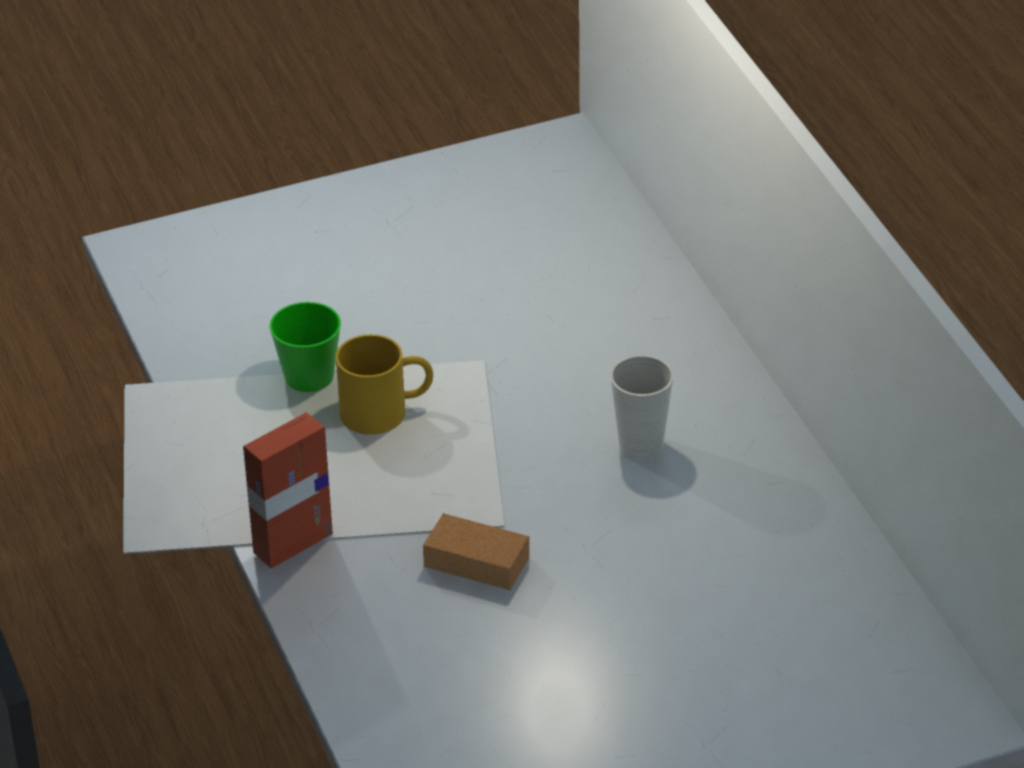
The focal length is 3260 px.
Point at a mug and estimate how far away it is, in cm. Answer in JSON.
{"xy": [375, 383], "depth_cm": 388.8}
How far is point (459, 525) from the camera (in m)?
3.767
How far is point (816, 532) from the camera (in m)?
3.799
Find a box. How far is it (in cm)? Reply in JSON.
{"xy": [288, 489], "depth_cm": 371.2}
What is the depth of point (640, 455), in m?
3.890
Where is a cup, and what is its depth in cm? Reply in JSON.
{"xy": [641, 405], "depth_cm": 382.7}
